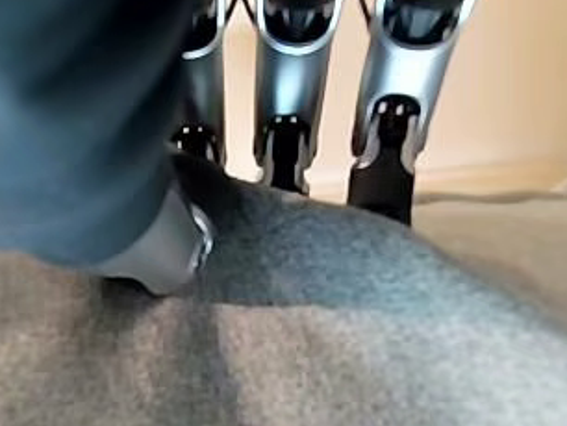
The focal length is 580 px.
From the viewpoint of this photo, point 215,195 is 5 in away.
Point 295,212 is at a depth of 5 in.
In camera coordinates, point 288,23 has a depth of 5 in.
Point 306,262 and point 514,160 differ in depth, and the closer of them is point 306,262.
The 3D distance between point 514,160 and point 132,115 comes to 15 in.
